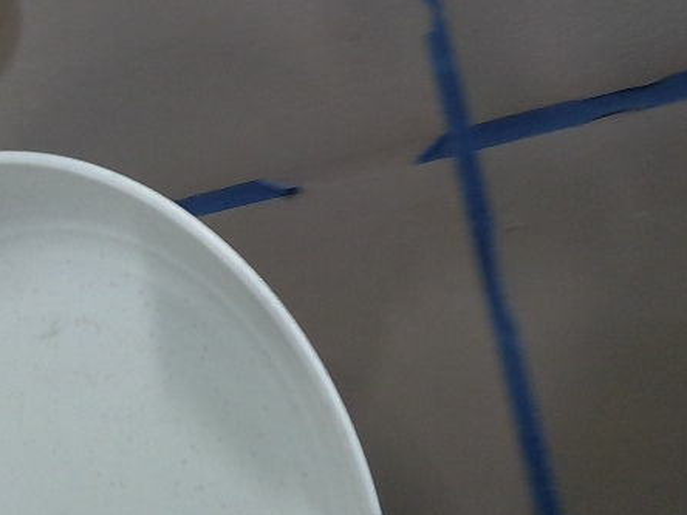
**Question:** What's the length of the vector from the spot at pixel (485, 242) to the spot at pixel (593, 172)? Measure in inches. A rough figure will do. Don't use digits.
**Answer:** two inches

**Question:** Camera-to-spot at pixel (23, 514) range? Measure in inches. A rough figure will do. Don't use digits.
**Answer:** eight inches

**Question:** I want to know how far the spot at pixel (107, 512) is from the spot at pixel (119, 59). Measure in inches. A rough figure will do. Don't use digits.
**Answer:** nine inches

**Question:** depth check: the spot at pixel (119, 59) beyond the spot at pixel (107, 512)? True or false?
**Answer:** true

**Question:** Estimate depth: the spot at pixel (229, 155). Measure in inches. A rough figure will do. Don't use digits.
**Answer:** thirteen inches

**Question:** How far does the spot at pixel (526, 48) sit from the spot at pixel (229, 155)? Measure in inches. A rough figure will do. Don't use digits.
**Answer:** five inches

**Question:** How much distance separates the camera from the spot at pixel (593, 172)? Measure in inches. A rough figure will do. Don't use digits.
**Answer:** eleven inches

